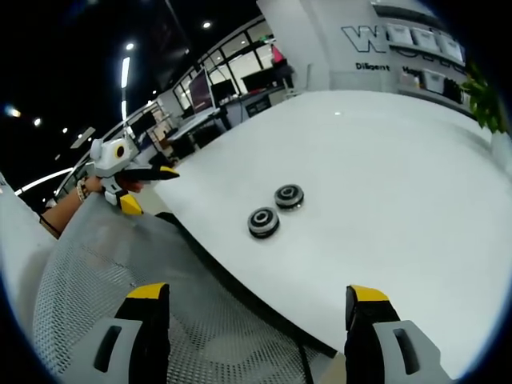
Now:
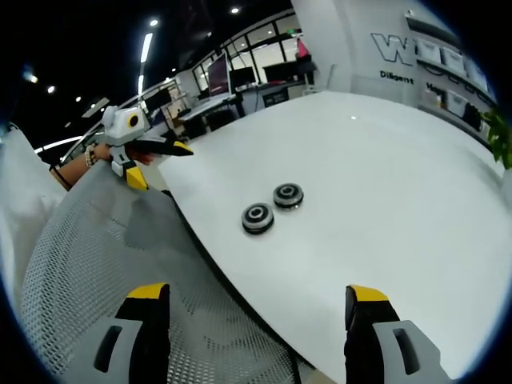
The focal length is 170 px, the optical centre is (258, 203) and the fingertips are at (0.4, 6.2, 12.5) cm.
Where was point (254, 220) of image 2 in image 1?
[260, 224]
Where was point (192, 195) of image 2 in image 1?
[189, 211]
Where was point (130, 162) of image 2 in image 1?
[122, 191]
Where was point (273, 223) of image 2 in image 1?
[279, 225]
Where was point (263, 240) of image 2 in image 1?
[271, 243]
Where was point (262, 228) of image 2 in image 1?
[268, 231]
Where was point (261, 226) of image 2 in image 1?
[267, 230]
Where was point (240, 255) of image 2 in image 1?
[250, 260]
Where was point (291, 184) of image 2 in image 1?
[290, 185]
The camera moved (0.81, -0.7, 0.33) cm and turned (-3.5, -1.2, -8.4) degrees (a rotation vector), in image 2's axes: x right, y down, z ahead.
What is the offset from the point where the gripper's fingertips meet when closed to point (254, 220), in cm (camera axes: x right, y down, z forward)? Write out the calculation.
In image 1: (260, 224)
Lens distortion: small
With the camera's turn undone = (260, 224) rotated by (3.5, 1.2, 8.4) degrees = (261, 214)
Disparity in x = 261 - 254 = 7 px, too small to triangulate
Depth ≈ 21.0 cm
Right of the camera = (x - centre x) * depth / focal length = (254 - 258) * 21.0 / 170 = -0.5 cm
Down from the camera = (y - centre y) * depth / focal length = (220 - 203) * 21.0 / 170 = 2.1 cm
Offset = (right, down, depth) - fingertips = (-0.5, 2.1, 21.0) - (0.4, 6.2, 12.5) = (-0.9, -4.1, 8.5) cm
If I closed now, would that point be between the fingertips? no
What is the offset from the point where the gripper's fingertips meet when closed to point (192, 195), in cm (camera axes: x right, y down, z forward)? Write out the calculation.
In image 1: (189, 211)
Lens distortion: small
With the camera's turn undone = (189, 211) rotated by (3.5, 1.2, 8.4) degrees = (193, 191)
Disparity in y = 191 - 195 = -4 px, too small to triangulate
Depth ≈ 32.4 cm
Right of the camera ≈ -13.3 cm
Down from the camera ≈ -1.6 cm
Offset = (right, down, depth) - fingertips = (-13.3, -1.6, 32.4) - (0.4, 6.2, 12.5) = (-13.7, -7.8, 19.9) cm
If I closed now, would that point be between the fingertips? no
